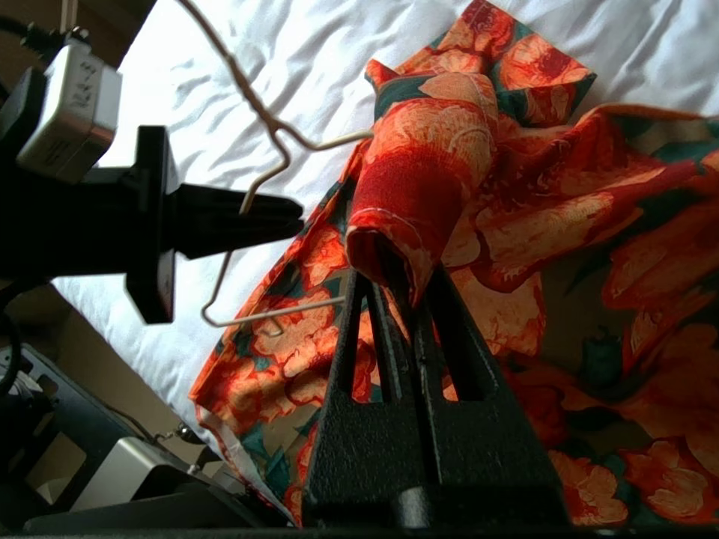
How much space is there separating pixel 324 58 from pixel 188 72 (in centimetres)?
17.9

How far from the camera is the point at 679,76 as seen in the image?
43.1 centimetres

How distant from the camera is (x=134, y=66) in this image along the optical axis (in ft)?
2.055

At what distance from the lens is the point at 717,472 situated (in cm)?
32.8

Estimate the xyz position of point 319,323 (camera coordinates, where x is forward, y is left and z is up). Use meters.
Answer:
(0.505, 0.042, -0.057)

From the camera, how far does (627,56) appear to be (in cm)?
45.4

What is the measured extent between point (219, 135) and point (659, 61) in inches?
18.40

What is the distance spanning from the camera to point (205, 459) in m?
0.569

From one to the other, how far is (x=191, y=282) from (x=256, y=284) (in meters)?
0.089

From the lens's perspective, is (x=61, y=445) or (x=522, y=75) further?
(x=61, y=445)

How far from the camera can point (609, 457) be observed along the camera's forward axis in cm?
35.5

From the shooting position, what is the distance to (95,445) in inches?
21.15

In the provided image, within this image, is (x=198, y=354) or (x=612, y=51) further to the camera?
(x=198, y=354)

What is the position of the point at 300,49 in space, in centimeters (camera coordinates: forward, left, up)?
(57.2, 7.0, 26.0)

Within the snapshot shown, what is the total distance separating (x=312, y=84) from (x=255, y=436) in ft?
1.304

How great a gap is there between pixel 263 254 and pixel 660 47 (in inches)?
17.32

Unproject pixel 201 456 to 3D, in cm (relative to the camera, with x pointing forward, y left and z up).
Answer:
(57.7, 18.9, -22.4)

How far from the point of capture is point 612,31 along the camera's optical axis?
0.462 meters

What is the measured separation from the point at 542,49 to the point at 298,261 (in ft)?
1.051

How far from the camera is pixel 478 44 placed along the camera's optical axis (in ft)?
1.616
